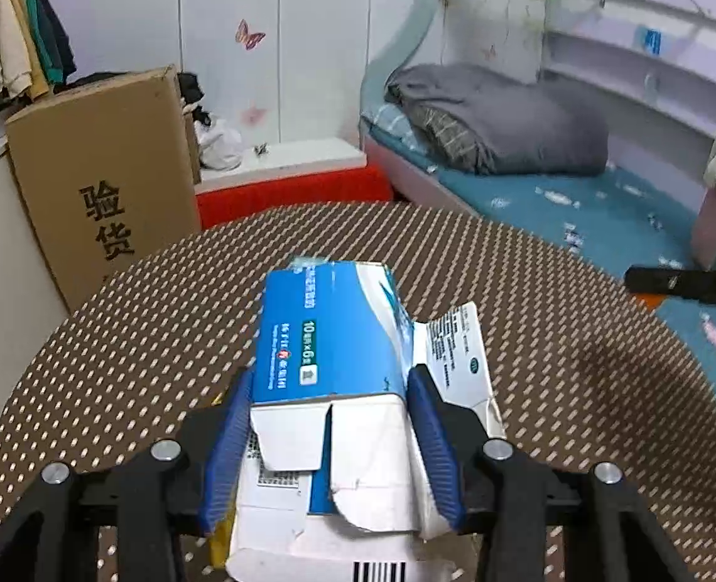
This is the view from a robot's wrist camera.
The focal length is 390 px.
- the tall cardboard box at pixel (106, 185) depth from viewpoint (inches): 30
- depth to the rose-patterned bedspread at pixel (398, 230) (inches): not in frame
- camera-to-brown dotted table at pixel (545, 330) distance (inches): 11
